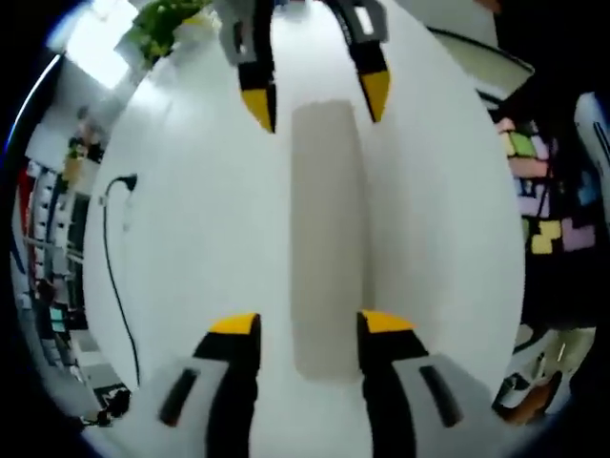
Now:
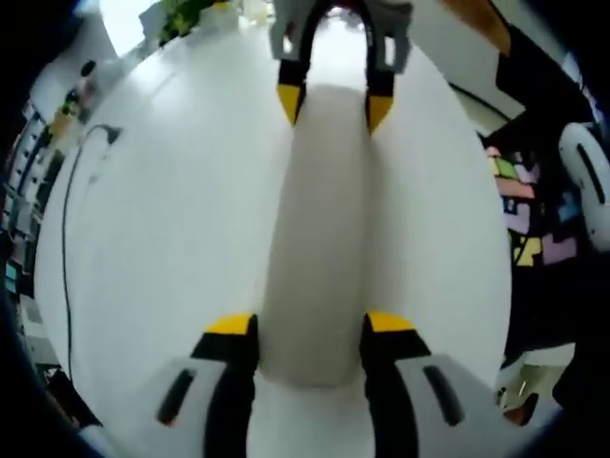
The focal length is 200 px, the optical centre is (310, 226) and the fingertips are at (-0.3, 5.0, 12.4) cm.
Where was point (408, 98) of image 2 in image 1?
[403, 70]
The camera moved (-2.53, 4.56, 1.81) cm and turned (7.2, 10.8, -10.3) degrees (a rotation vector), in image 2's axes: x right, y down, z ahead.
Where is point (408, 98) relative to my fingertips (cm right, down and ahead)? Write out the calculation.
In image 1: (403, 70)
Lens distortion: too large to triangulate
Estimated depth: about 19.9 cm
Right of the camera: about 12.8 cm
Down from the camera: about -16.7 cm
Offset = (right, down, depth) - fingertips = (12.8, -16.7, 19.9) - (-0.3, 5.0, 12.4) = (13.1, -21.7, 7.5) cm
Between the fingers? no
